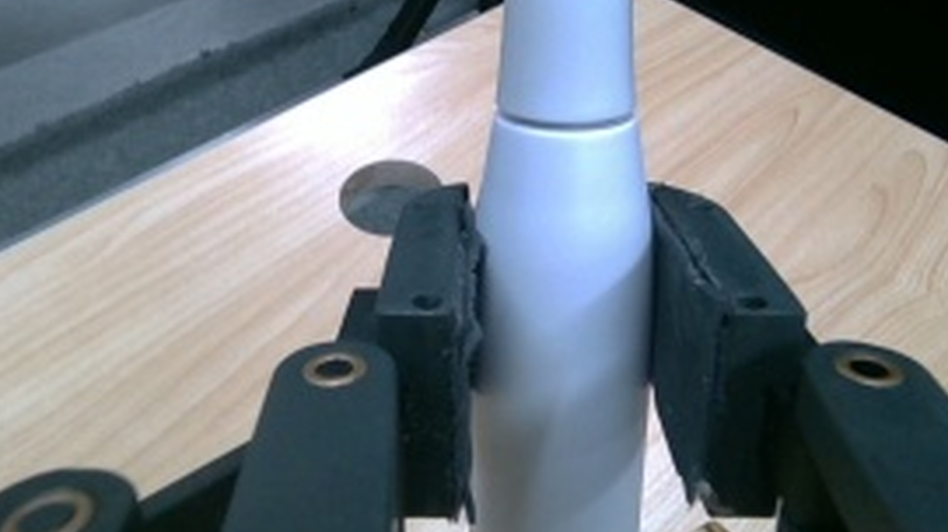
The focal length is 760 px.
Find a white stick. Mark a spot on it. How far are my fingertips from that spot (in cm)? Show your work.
Where the fingertips would meet: pixel (544, 257), depth ~ 11.4 cm
White stick: pixel (564, 197), depth ~ 8.9 cm
Ahead = object depth - fingertip depth = 8.9 - 11.4 = -2.5 cm
Right of the fingertips ~ 0.0 cm
Down from the fingertips ~ -0.9 cm
Straight-line distance = sqrt(ahead**2 + right**2 + down**2) = sqrt((-2.5)**2 + 0.0**2 + (-0.9)**2) = 2.7 cm
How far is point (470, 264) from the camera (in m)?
0.090
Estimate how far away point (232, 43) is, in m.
1.429
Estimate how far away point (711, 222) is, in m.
0.094
